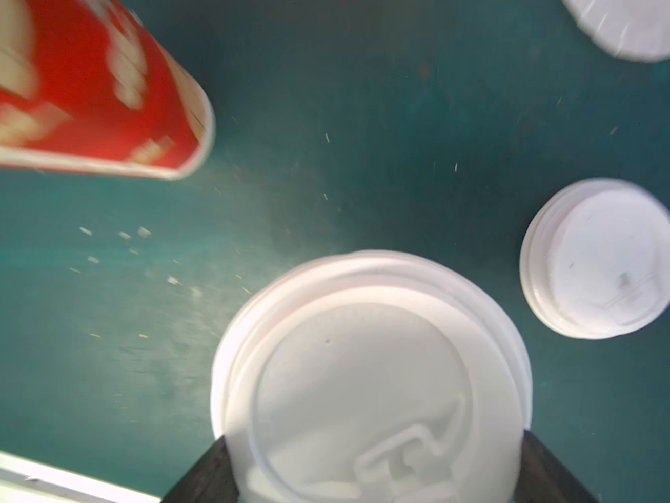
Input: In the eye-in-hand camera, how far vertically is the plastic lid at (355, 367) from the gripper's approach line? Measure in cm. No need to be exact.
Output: up by 3 cm
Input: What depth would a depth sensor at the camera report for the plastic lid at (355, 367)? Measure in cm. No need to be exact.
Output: 9 cm
